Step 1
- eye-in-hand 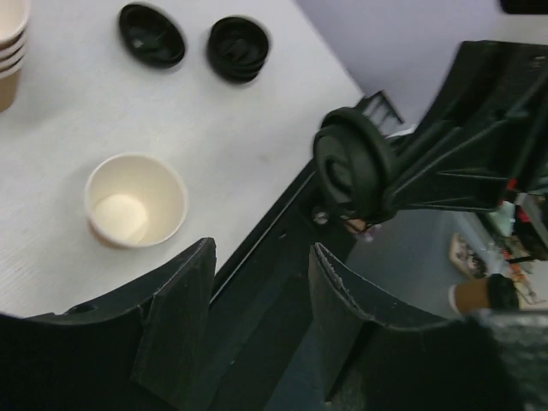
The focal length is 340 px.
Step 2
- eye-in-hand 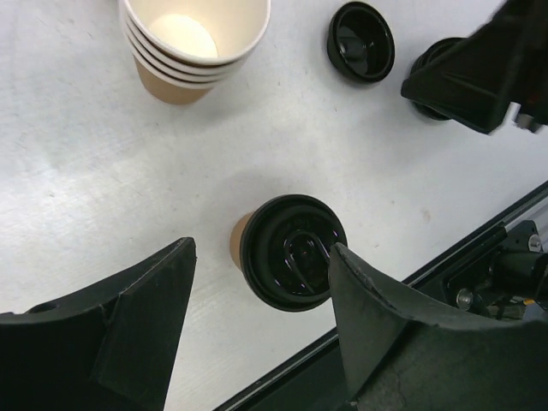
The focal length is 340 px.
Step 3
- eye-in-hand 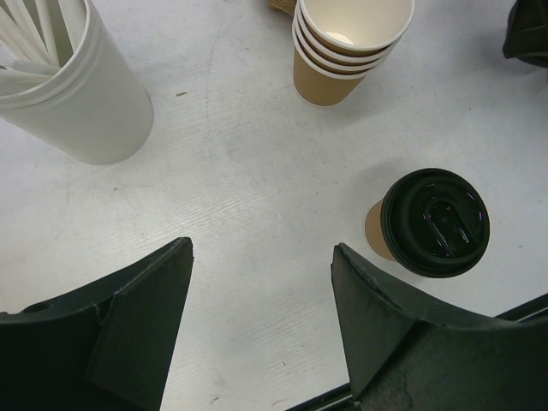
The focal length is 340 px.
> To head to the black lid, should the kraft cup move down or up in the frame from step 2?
down
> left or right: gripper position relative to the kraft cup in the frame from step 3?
left
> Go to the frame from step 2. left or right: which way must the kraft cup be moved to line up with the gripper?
right
